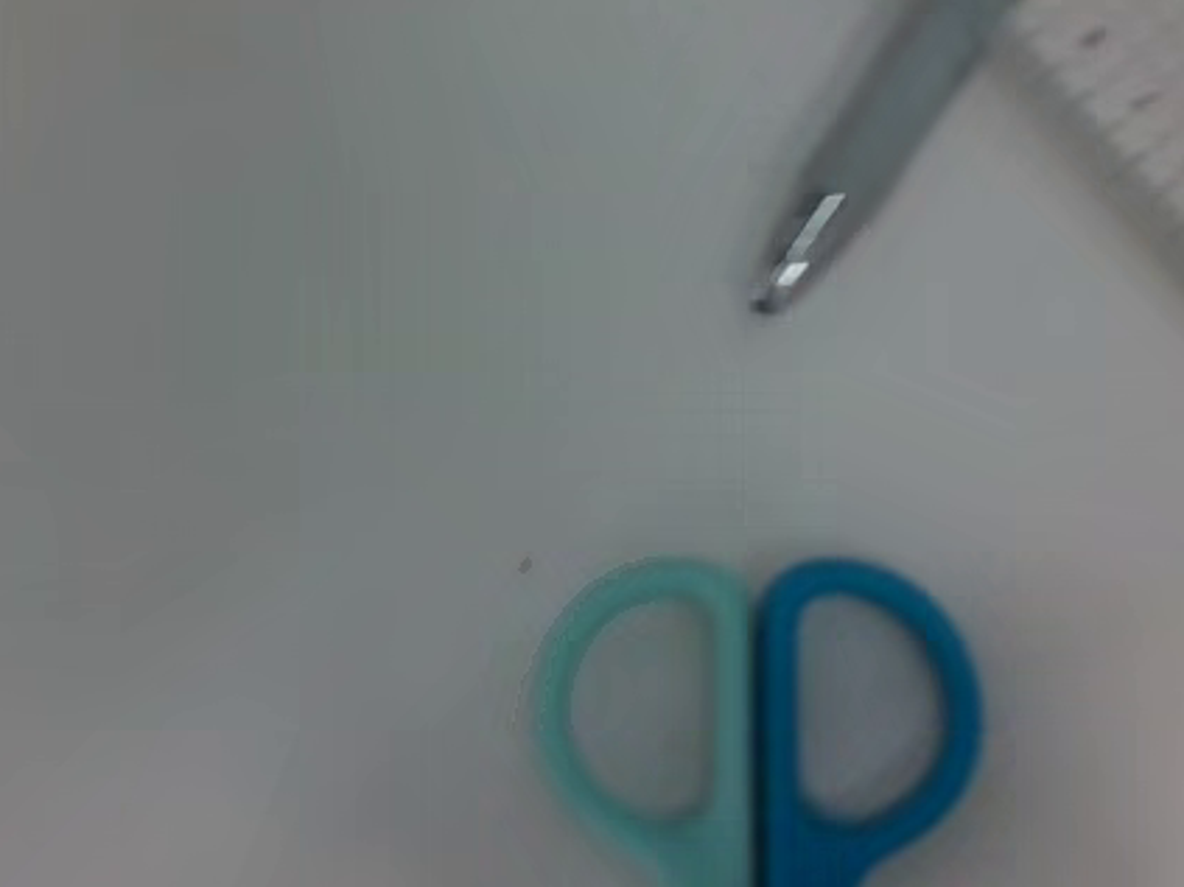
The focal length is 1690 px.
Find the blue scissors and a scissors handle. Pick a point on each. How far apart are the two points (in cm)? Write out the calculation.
Blue scissors: at (762, 874), depth ≈ 20.0 cm
Scissors handle: at (698, 852), depth ≈ 20.1 cm
Gap across the image ≈ 0.8 cm
Depth gap = 20.1 - 20.0 = 0.1 cm
Total distance = √(gap across the image² + depth gap²) = √(0.8² + 0.1²) = 0.8 cm
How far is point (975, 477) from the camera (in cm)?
20.9
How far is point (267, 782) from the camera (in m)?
0.207
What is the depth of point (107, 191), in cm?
22.2
